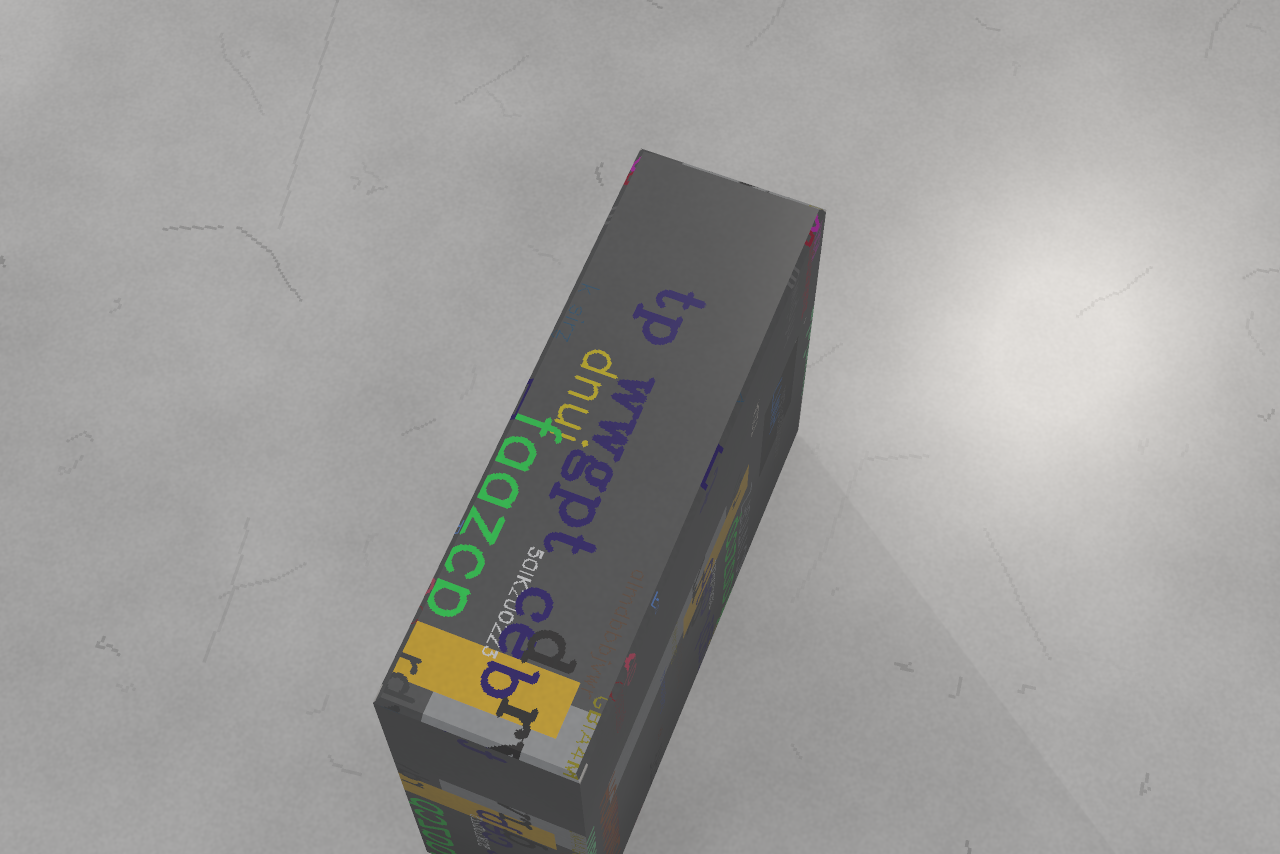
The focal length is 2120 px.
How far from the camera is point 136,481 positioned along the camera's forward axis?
0.352 m

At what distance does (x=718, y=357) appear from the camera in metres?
0.283

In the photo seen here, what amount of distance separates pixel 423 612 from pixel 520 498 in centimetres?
2.0

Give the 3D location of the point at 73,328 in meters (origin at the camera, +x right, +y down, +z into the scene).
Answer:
(-0.097, -0.017, 0.365)

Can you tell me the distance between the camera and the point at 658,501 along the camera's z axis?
0.273 metres

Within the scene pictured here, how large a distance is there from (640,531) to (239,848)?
9.5 cm

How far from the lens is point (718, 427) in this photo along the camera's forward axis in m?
0.278

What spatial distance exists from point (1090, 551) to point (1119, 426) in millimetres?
24

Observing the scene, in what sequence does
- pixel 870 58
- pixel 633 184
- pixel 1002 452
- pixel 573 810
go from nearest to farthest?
pixel 573 810 < pixel 633 184 < pixel 1002 452 < pixel 870 58

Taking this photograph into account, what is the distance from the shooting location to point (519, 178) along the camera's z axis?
14.89 inches

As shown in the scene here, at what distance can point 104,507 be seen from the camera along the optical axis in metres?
0.350

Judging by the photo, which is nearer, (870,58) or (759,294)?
(759,294)

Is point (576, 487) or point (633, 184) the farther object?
point (633, 184)

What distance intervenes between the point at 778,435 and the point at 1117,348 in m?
0.069

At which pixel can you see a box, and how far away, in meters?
(608, 523), 0.272 meters

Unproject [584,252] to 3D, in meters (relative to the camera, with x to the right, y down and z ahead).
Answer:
(-0.010, -0.031, 0.371)

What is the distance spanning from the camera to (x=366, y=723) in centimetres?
33.3

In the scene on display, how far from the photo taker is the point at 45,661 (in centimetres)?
33.8
